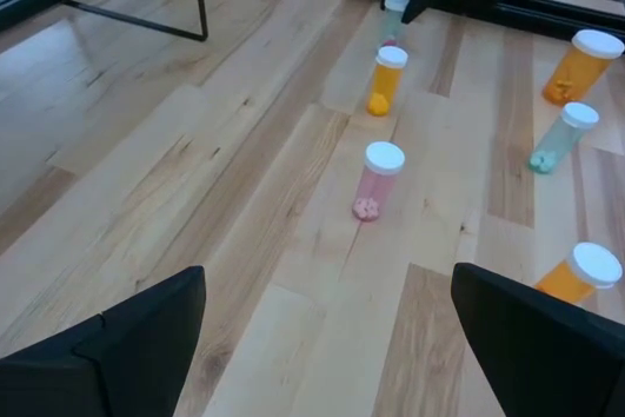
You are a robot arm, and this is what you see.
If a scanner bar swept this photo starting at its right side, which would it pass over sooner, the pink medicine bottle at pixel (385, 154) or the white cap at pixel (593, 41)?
the white cap
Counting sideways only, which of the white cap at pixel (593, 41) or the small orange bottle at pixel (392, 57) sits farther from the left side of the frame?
the white cap
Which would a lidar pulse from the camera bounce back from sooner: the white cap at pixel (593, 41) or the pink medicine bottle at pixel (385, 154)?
the pink medicine bottle
